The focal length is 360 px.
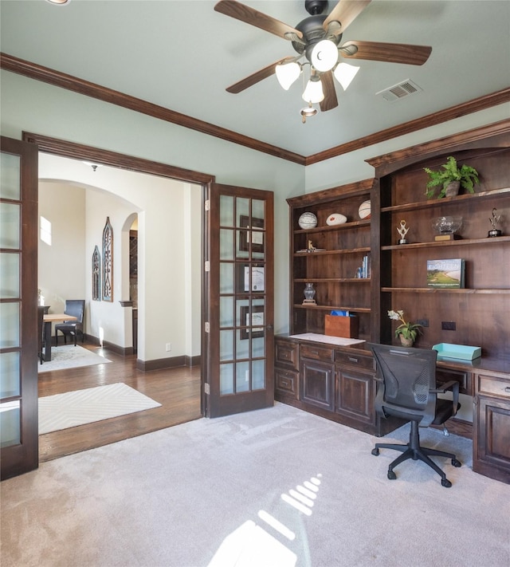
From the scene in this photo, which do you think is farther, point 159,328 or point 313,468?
point 159,328

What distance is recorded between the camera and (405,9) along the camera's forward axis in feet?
6.93

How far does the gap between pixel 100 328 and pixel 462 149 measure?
24.3 ft

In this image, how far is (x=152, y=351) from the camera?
18.6 feet

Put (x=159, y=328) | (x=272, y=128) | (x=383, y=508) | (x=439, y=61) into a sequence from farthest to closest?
(x=159, y=328) > (x=272, y=128) > (x=439, y=61) > (x=383, y=508)

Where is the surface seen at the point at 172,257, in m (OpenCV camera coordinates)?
(-1.39, -0.44, 5.98)

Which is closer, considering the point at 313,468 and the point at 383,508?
the point at 383,508

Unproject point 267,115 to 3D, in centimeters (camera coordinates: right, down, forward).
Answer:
(12, -163, 345)

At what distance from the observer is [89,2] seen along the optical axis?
207 centimetres

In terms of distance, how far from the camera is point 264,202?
4008 millimetres

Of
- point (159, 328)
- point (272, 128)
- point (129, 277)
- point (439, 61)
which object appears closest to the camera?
point (439, 61)

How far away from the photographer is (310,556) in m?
1.81

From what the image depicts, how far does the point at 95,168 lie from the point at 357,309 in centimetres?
400

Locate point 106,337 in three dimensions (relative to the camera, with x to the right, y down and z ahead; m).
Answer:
(-3.15, 1.15, 7.55)

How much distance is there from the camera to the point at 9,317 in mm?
2539

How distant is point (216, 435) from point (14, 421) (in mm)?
1589

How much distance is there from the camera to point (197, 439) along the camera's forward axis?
315cm

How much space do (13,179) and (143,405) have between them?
2.65 metres

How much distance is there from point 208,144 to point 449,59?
224cm

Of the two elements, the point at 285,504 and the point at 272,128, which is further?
the point at 272,128

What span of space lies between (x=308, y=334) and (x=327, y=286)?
2.05 ft

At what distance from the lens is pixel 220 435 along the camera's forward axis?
3.25 meters

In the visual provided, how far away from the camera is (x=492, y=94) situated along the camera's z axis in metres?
3.02
